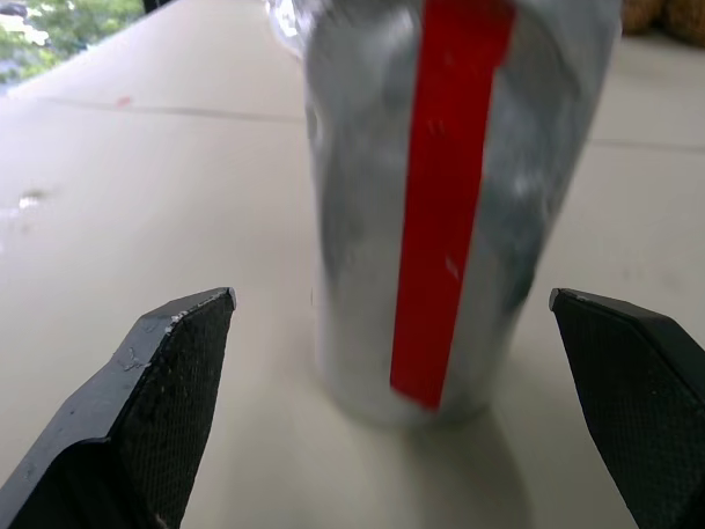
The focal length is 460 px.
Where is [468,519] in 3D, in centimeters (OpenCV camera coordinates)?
(2.4, 5.3, 9.3)

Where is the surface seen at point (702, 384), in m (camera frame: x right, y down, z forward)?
(0.048, 0.017, 0.062)

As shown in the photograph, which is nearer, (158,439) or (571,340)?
(158,439)

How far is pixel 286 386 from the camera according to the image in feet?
0.369

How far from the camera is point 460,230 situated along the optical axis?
0.068m

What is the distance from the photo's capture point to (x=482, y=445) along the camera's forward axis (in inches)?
4.15

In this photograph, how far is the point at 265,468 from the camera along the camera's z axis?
97 mm

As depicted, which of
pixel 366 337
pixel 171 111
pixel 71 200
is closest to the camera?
pixel 366 337

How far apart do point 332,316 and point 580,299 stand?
0.048 metres

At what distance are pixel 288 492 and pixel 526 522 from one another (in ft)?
0.161

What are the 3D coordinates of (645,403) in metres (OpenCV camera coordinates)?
(0.044, 0.021, 0.068)

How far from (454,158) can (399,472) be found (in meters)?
0.072

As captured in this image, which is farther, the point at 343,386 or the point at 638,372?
the point at 343,386

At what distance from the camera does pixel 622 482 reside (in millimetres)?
74

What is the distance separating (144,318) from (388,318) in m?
0.042

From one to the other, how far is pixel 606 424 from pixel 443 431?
1.55 inches

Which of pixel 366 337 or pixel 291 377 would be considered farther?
pixel 291 377

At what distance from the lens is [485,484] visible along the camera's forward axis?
99mm

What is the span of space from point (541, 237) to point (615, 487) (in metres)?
0.063

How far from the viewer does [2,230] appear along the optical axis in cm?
16.4

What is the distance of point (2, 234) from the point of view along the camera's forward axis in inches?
6.41

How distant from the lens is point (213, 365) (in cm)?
8.8

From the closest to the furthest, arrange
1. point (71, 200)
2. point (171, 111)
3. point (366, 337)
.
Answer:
1. point (366, 337)
2. point (71, 200)
3. point (171, 111)
